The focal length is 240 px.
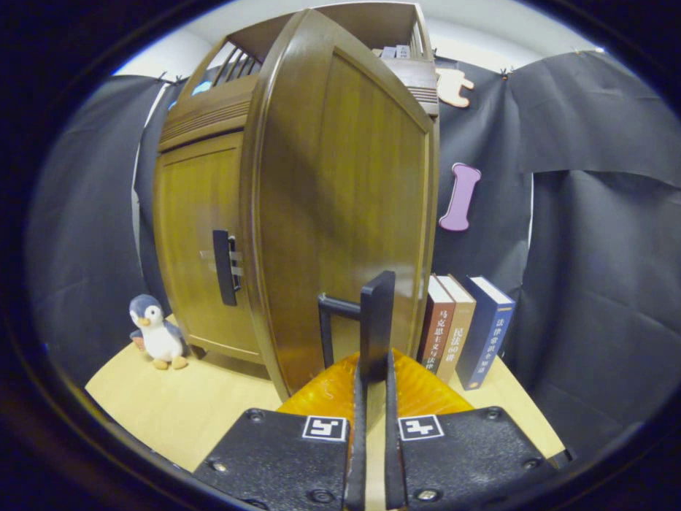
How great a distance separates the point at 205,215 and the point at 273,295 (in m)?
0.345

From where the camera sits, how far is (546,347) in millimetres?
560

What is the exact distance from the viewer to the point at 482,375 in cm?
38.8

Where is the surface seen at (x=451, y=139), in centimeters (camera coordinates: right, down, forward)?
(42.8, -54.4, 75.8)

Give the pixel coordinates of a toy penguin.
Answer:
(152, 333)

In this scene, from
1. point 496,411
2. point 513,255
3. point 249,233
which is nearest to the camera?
point 496,411

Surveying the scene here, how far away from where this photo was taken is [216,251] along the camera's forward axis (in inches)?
13.41

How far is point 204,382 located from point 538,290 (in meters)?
1.210

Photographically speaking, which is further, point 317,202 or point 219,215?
point 219,215

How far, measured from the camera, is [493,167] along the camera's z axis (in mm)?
770

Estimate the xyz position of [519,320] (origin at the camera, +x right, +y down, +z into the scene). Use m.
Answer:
(0.815, 0.345, 0.806)

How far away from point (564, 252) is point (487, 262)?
366mm

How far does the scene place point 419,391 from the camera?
85mm

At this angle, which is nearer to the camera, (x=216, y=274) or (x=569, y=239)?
(x=216, y=274)

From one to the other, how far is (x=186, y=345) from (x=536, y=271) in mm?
1305

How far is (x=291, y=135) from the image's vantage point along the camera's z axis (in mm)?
106

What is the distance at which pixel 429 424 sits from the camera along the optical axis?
55 millimetres

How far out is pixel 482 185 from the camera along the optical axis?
79.6cm
